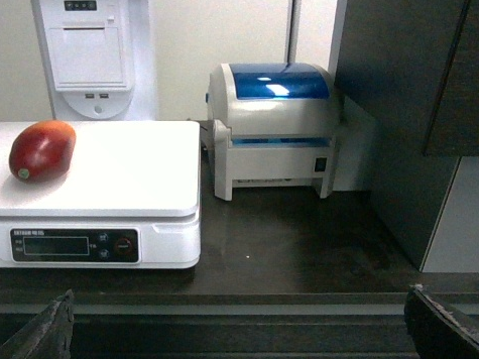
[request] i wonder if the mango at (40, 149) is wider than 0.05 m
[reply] Yes.
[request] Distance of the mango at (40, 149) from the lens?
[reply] 16.4 in.
